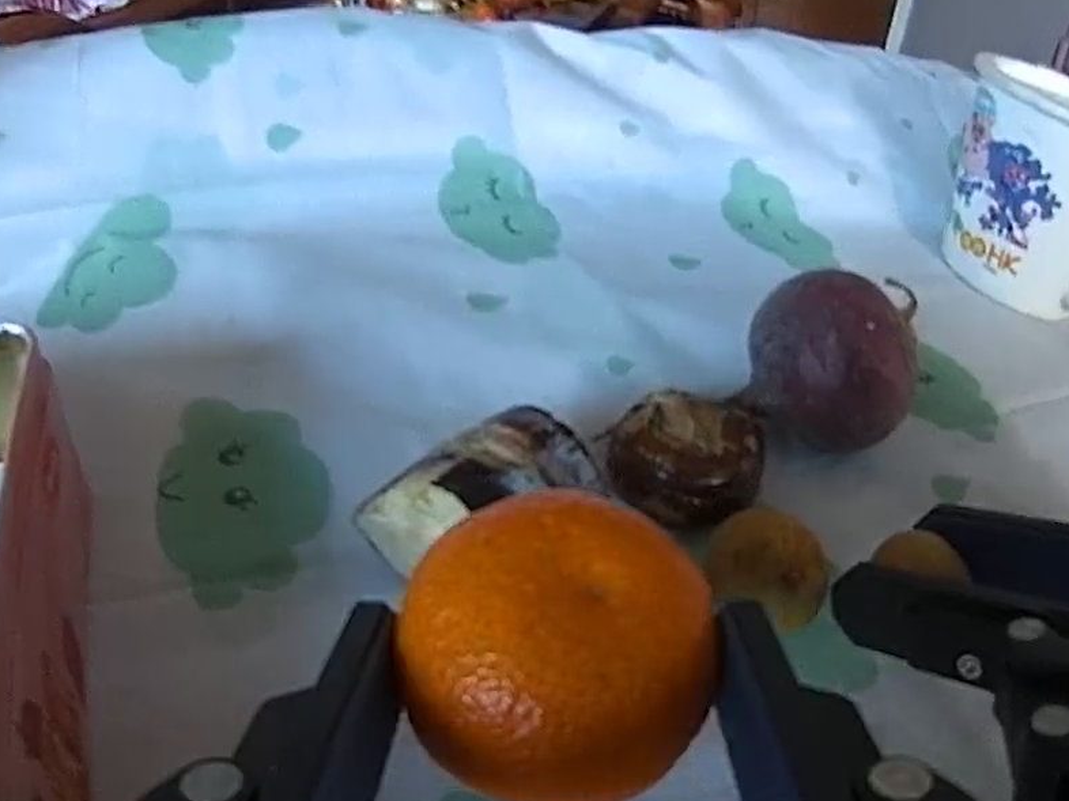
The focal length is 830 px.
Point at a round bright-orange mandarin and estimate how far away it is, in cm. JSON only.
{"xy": [558, 650], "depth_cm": 9.9}
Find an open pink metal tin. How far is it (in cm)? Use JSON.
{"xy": [38, 518], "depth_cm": 13.7}
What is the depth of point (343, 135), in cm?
30.3
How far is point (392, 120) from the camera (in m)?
0.310
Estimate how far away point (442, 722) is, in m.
0.100
